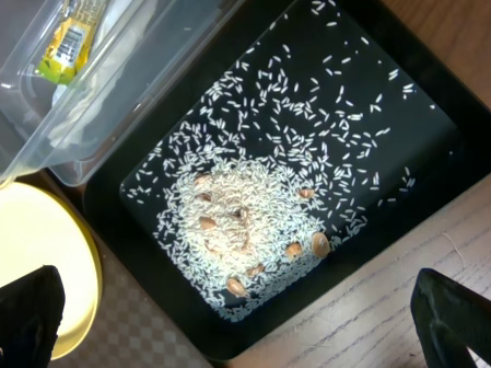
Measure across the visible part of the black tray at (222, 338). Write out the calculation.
Real size ≈ 29.4 cm
Edges: (155, 299), (415, 38)
Apparent size = sqrt((415 - 155)^2 + (299 - 38)^2) = 368 px
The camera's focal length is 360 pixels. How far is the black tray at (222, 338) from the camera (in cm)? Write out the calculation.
Distance = focal length * real size / apparent size = 360 * 29.4 / 368 = 28.8 cm
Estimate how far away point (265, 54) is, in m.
0.278
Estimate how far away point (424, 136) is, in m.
0.255
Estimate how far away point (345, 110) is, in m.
0.267
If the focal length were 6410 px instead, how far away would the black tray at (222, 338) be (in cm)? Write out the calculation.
Distance = focal length * real size / apparent size = 6410 * 29.4 / 368 = 512.1 cm
